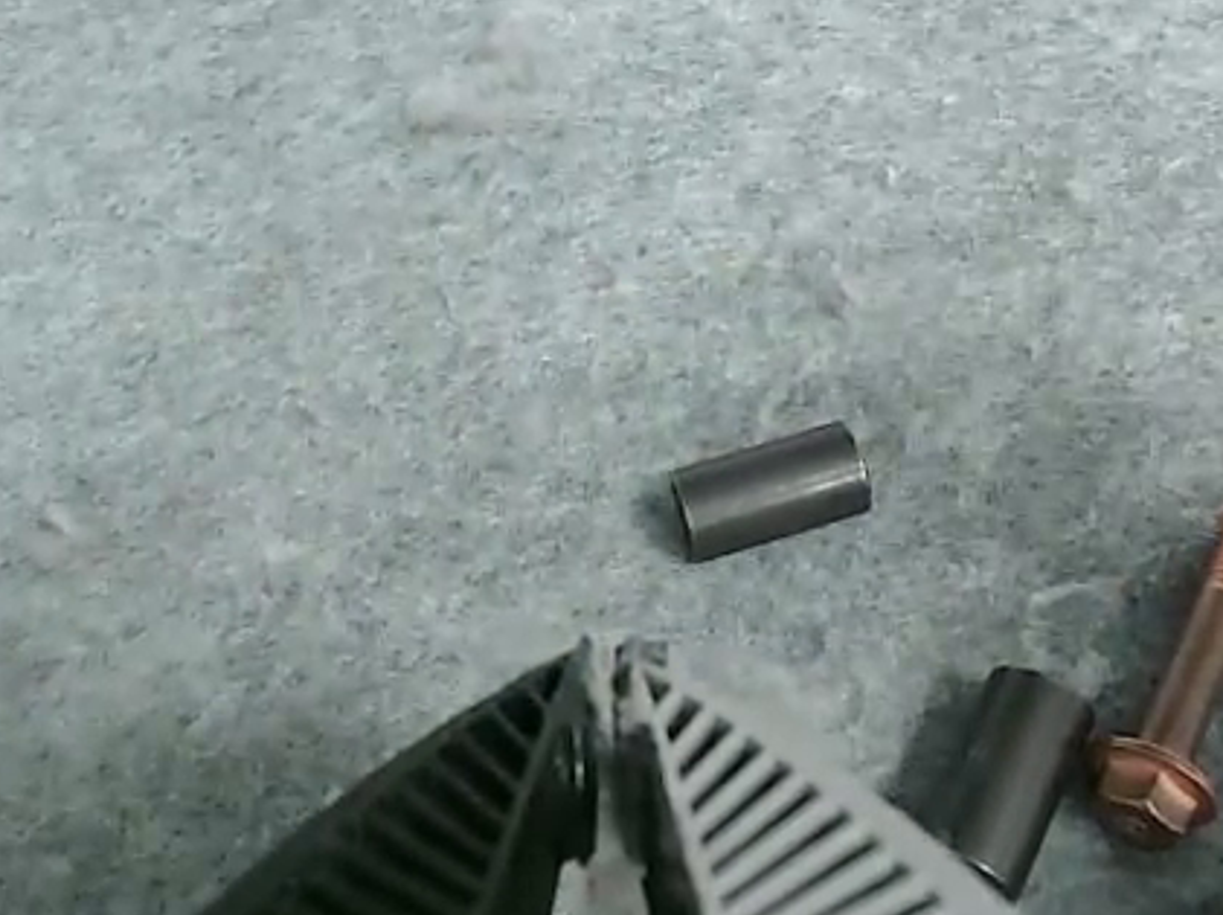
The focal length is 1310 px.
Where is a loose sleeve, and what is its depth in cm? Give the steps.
Position in the image: (768, 492)
Edges: (681, 517), (865, 463)
Apparent size = sqrt((865 - 681)^2 + (517 - 463)^2) = 192 px
Physical size: about 3.3 cm
Distance = focal length * physical size / apparent size = 1310 * 3.3 / 192 = 22.5 cm
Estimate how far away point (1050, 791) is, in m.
0.20
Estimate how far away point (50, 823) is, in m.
0.22
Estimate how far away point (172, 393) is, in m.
0.27
